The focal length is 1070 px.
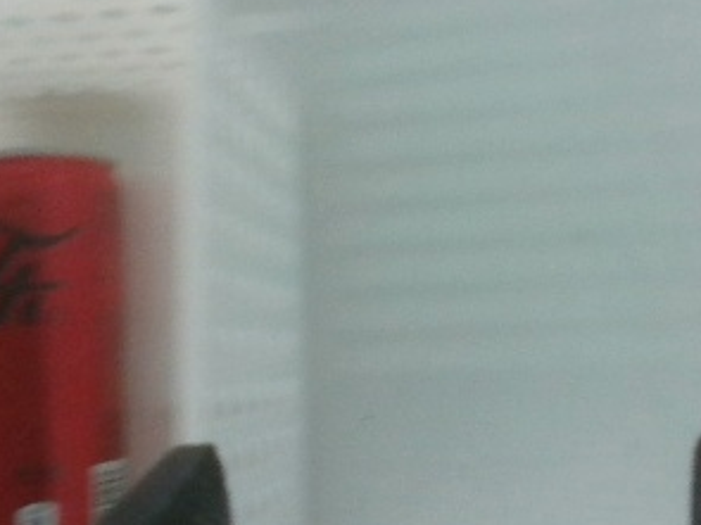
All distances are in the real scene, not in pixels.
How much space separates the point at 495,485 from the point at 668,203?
0.391ft

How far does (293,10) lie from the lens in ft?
1.38

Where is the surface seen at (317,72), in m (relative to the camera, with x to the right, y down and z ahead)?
(-0.013, -0.073, 0.416)

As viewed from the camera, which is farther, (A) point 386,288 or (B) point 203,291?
(A) point 386,288

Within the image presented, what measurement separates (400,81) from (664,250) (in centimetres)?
11.7

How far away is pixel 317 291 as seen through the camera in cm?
40.3

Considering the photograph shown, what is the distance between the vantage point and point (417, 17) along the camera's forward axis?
410 mm

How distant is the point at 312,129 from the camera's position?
1.355 feet

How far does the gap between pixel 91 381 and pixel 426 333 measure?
0.12 metres

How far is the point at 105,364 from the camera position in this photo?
1.235ft

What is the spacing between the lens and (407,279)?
399 millimetres

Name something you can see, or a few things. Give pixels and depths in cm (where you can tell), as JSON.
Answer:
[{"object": "can", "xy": [34, 369], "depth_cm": 35.2}, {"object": "dustbin", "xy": [236, 286]}]

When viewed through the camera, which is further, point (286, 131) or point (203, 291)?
point (286, 131)

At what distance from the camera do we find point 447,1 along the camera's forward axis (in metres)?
0.41

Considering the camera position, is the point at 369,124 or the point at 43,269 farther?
the point at 369,124

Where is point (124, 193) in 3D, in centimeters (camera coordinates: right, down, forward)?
(-8.4, -2.6, 41.0)

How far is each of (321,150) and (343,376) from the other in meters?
0.09

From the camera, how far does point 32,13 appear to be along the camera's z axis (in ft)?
1.09
